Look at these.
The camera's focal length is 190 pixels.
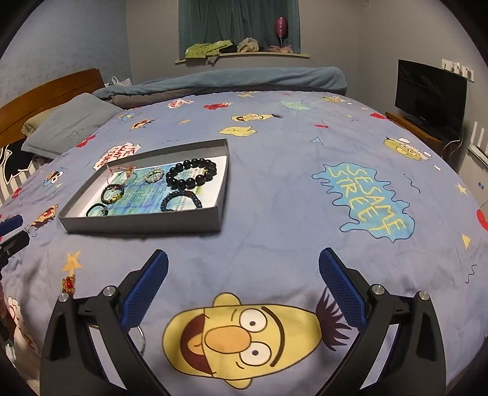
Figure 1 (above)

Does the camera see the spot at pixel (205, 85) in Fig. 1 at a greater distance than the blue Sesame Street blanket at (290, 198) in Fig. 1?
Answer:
Yes
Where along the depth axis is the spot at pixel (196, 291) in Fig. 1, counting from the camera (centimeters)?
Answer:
15.3
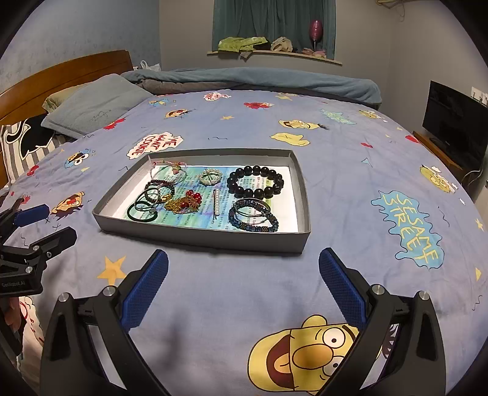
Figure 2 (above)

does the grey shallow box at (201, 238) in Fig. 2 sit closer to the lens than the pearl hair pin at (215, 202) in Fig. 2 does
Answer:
Yes
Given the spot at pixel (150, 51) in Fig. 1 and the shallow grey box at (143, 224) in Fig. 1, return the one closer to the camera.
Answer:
shallow grey box at (143, 224) in Fig. 1
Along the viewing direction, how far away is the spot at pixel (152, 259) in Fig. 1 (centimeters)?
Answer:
9.7
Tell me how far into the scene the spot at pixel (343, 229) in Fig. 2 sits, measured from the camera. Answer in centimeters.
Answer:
21.8
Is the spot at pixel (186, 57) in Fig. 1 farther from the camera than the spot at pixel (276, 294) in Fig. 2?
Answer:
Yes
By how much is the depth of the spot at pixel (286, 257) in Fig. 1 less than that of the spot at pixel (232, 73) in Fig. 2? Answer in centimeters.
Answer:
82.6
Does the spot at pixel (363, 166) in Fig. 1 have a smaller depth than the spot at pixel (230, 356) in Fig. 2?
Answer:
No
